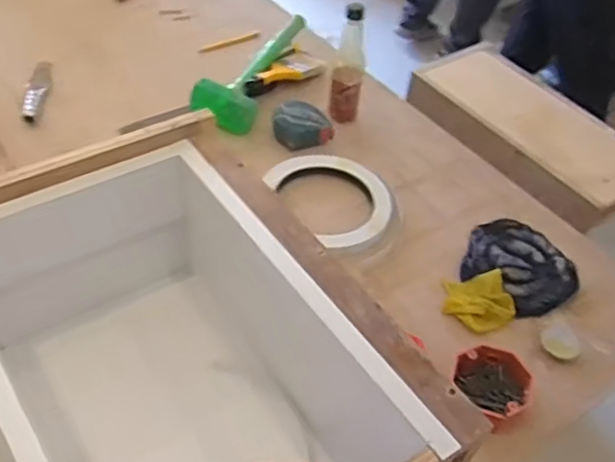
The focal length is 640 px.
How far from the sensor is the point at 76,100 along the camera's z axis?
116.8cm

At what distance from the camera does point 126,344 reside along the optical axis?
2.723 ft

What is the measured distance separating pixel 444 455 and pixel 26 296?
1.938 ft

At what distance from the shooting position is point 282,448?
693 mm

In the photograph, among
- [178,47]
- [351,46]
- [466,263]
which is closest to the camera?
[466,263]

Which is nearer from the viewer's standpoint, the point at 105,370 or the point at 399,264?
the point at 105,370

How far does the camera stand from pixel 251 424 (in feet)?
2.356

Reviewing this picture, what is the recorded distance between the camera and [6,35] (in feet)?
4.275

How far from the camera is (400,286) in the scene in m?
0.925

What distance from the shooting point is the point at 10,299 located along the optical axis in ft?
2.699

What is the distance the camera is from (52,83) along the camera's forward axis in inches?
47.07

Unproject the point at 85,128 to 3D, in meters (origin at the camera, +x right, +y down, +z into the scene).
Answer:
(-0.374, -0.166, 1.109)

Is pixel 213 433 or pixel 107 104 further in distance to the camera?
pixel 107 104

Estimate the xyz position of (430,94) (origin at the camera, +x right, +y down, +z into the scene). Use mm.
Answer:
(260, -280, 1391)

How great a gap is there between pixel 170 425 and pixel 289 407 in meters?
0.146

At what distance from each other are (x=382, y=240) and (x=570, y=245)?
0.950 ft

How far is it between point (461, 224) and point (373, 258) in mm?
159

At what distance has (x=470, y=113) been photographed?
1.338 metres

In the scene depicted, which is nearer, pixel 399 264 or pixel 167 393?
pixel 167 393

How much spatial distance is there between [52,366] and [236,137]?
0.500 m

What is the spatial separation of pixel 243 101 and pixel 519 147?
55.1 centimetres

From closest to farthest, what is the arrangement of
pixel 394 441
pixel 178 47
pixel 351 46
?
pixel 394 441 < pixel 351 46 < pixel 178 47

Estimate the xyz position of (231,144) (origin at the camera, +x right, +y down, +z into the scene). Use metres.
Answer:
(-0.128, -0.142, 1.115)
